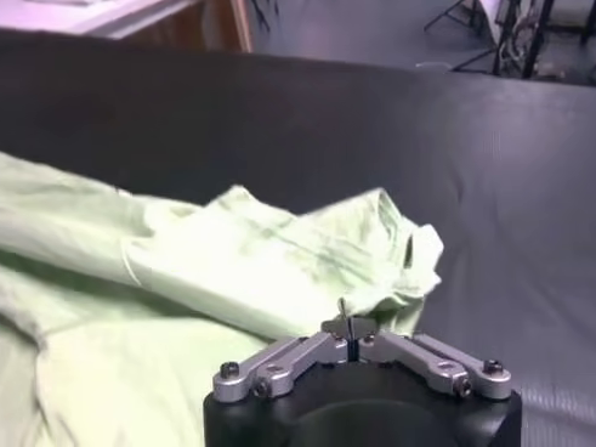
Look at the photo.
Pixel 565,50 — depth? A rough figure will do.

around 248 cm

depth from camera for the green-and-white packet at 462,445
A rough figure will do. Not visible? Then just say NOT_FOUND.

NOT_FOUND

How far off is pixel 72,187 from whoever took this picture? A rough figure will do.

around 36 cm

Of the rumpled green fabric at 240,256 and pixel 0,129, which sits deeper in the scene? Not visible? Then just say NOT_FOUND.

pixel 0,129

